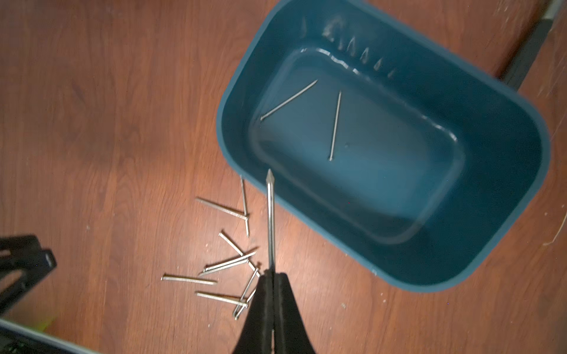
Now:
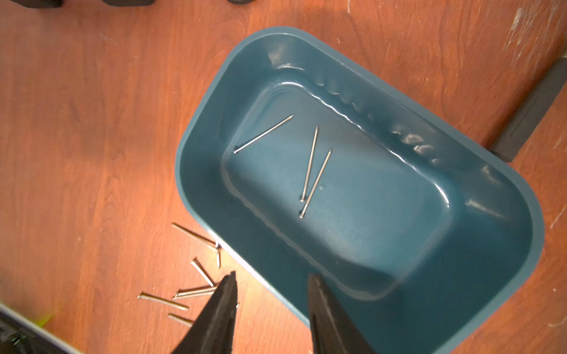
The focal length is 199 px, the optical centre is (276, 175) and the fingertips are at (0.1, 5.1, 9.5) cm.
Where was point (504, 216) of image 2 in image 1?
[513, 144]
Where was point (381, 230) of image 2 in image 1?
[402, 179]
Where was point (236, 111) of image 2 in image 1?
[263, 77]
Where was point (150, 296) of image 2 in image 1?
[173, 276]
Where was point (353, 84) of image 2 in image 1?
[383, 40]
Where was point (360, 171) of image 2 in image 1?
[379, 129]
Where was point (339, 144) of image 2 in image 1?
[360, 106]
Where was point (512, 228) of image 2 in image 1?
[520, 153]
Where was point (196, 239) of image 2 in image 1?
[223, 211]
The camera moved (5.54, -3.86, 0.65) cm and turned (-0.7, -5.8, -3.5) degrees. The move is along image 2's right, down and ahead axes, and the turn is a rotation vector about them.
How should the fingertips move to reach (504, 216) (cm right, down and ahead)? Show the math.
Match in image 1: (513, 144)
Lens distortion: small
Corrected for the turn = (513, 144) rotated by (0.7, 5.8, 3.5) degrees = (571, 154)
Disparity in x = 571 − 504 = 67 px
Pixels from centre = 571 − 276 = 295 px
Depth = (focal length × move right − pixels from centre × move ahead) ÷ disparity = (199 × 5.54 − 295 × 0.65) ÷ 67 = (1102.46 − 191.75) ÷ 67 = 910.71 ÷ 67 = 13.6 cm
Right of the camera ≈ 15.7 cm
Down from the camera ≈ 2.6 cm
Offset = (right, down, depth) − fingertips = (15.7, 2.6, 13.6) − (0.1, 5.1, 9.5) = (15.6, -2.5, 4.1) cm
Between the fingers? no
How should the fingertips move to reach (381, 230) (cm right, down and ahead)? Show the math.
Match in image 1: (402, 179)
Lens distortion: small
Corrected for the turn = (402, 179) rotated by (0.7, 5.8, 3.5) degrees = (432, 186)
Disparity in x = 432 − 381 = 51 px
Pixels from centre = 432 − 276 = 156 px
Depth = (focal length × move right − pixels from centre × move ahead) ÷ disparity = (199 × 5.54 − 156 × 0.65) ÷ 51 = (1102.46 − 101.4) ÷ 51 = 1001.06 ÷ 51 = 19.6 cm
Right of the camera ≈ 10.4 cm
Down from the camera ≈ 5.1 cm
Offset = (right, down, depth) − fingertips = (10.4, 5.1, 19.6) − (0.1, 5.1, 9.5) = (10.3, 0.0, 10.1) cm
Between the fingers? no
